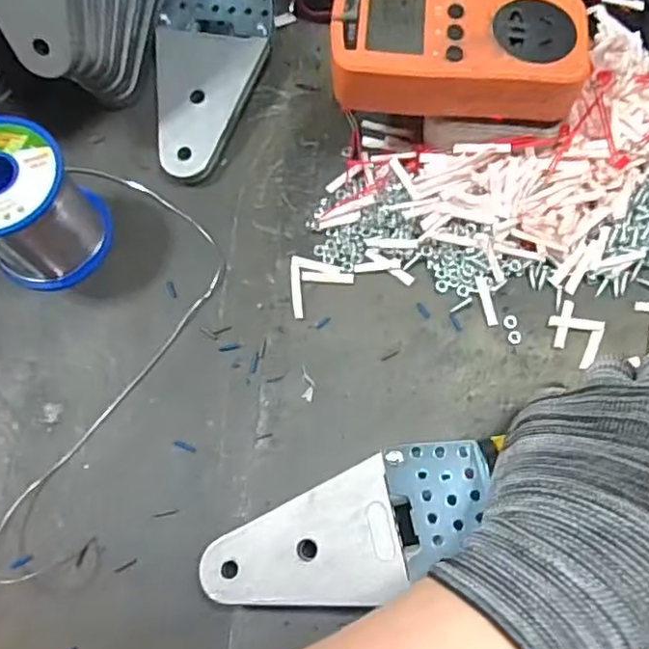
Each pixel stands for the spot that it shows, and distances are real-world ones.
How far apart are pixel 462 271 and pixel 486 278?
0.54 inches

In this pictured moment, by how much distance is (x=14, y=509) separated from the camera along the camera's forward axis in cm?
31.8

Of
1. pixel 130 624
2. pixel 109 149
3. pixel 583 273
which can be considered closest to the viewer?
pixel 130 624

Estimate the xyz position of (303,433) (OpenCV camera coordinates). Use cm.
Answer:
(-1.1, 5.6, 31.8)

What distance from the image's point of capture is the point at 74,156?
0.384 meters

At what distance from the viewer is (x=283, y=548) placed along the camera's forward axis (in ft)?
0.922

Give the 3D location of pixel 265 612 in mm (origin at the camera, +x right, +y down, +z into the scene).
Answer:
(-27, 135, 288)

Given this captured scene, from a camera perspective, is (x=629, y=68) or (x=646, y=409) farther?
(x=629, y=68)

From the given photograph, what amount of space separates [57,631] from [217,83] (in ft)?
1.003

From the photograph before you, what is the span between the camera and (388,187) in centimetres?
35.3

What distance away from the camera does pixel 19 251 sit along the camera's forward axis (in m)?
0.349

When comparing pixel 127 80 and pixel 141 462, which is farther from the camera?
pixel 127 80

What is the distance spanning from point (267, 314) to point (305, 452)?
79mm

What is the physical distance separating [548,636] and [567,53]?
0.265 meters

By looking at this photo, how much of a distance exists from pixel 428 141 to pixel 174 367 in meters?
0.189

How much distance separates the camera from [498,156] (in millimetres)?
335

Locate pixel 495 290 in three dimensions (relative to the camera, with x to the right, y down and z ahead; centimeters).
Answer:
(9.4, -1.9, 33.3)

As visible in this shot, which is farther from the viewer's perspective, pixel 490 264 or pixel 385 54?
pixel 490 264

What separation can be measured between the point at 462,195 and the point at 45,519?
0.272 meters

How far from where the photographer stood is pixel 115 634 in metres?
0.299

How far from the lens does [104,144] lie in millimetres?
391

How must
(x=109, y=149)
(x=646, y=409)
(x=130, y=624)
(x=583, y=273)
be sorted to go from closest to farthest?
(x=646, y=409)
(x=130, y=624)
(x=583, y=273)
(x=109, y=149)

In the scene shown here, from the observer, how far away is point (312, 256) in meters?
0.351
